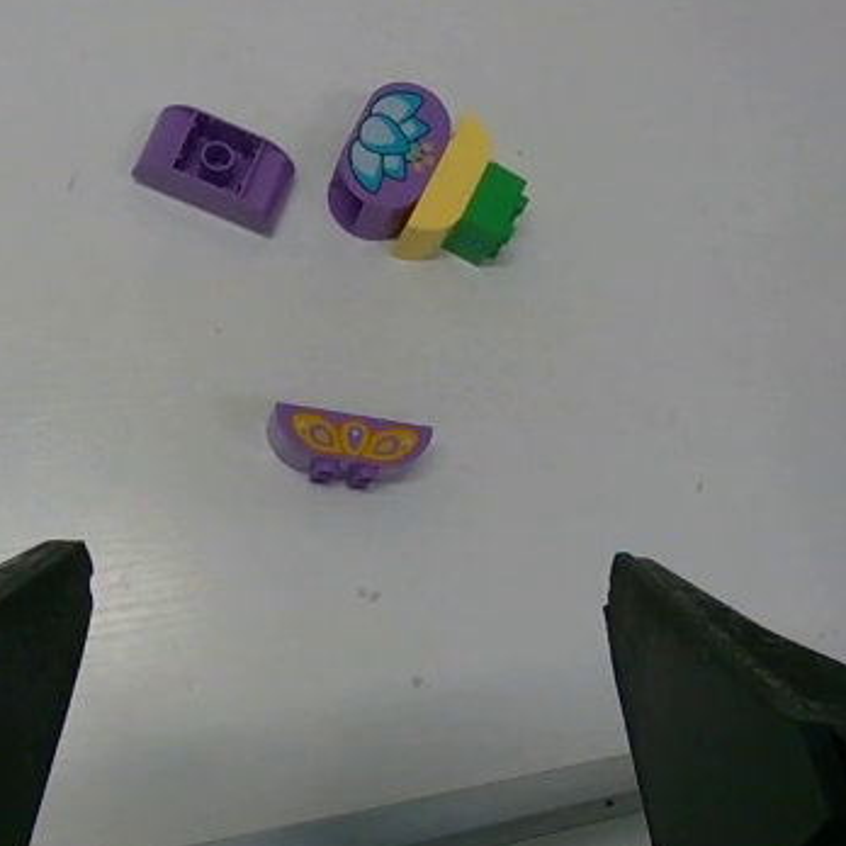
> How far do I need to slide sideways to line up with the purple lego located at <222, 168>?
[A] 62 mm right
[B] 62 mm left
[B]
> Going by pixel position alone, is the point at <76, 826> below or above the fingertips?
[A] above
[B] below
[B]
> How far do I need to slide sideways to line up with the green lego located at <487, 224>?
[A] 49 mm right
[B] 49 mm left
[A]
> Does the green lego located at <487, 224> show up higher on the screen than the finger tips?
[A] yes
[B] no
[A]
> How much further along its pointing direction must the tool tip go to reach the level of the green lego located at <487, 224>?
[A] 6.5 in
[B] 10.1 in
[B]
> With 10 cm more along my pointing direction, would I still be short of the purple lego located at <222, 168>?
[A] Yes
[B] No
[A]
